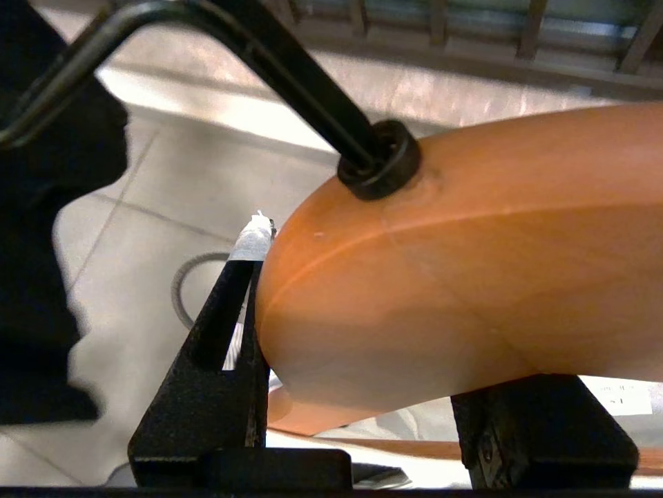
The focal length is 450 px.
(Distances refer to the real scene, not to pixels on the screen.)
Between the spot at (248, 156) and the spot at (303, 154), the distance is 6 in.
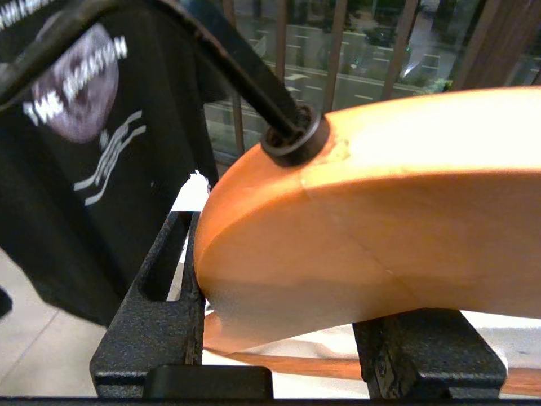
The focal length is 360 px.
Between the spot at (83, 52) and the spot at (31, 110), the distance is 3 in.
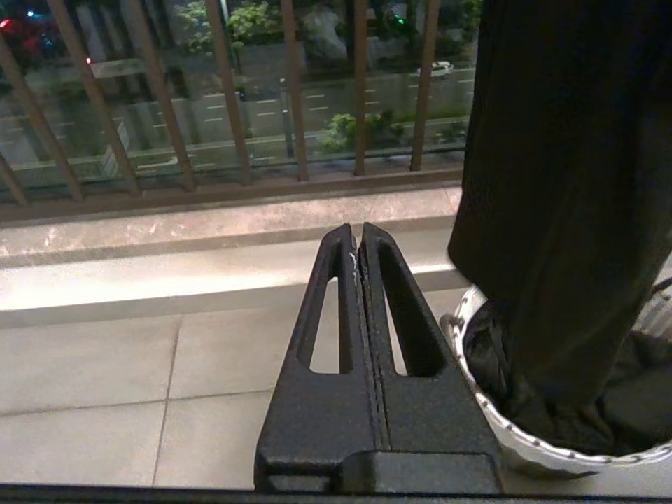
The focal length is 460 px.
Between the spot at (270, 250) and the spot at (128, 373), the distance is 18 in.
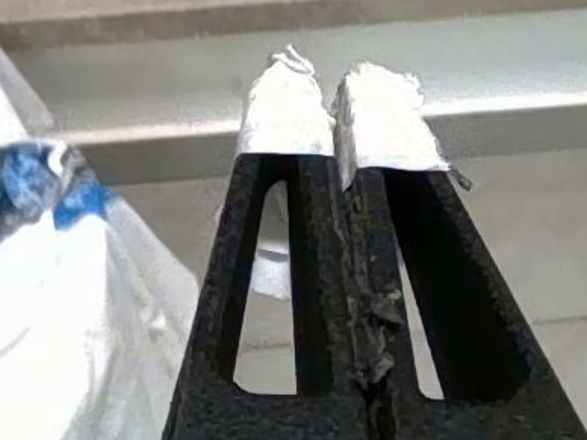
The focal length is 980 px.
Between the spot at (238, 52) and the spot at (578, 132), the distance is 17 in.
